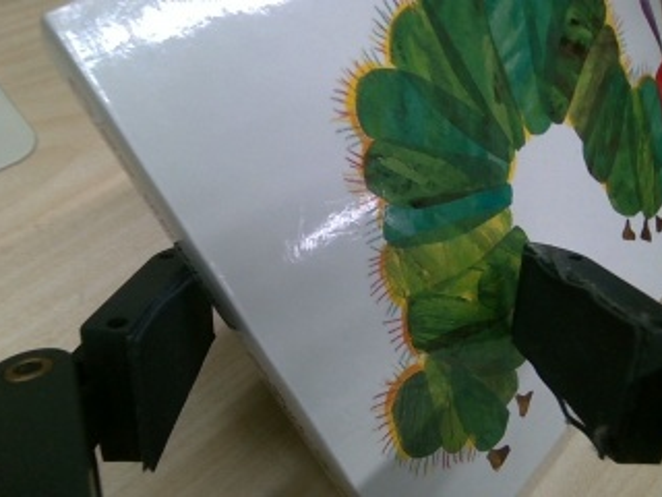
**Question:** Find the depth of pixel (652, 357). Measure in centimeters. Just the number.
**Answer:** 6.4

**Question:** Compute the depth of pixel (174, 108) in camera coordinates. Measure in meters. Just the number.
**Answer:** 0.074

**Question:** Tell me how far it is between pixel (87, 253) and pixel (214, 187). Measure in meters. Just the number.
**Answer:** 0.086

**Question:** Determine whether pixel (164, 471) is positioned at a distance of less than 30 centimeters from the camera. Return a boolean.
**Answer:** true

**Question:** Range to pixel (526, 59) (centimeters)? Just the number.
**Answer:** 11.3

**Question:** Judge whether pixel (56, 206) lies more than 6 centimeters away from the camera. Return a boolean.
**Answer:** true

